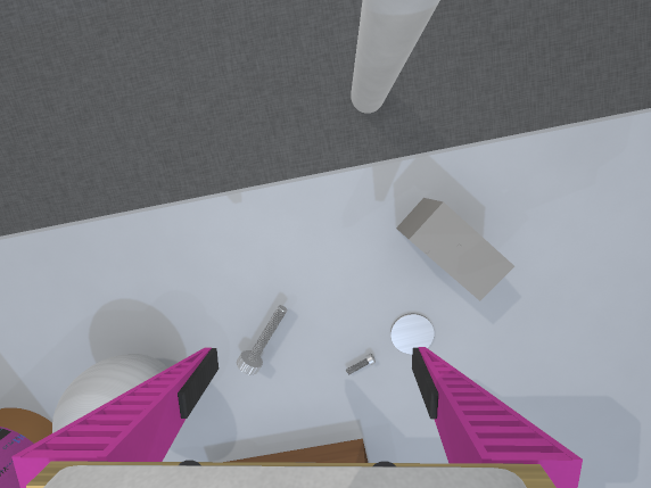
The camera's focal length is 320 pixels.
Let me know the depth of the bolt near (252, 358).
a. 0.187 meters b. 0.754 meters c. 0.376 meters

a

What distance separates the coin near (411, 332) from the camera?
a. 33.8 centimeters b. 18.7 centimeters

b

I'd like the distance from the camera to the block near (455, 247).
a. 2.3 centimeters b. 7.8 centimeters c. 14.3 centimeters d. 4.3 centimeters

c

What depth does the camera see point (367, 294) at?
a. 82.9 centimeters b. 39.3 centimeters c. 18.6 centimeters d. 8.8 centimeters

c

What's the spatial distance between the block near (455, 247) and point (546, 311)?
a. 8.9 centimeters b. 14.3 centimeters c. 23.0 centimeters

a

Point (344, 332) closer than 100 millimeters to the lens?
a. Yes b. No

b

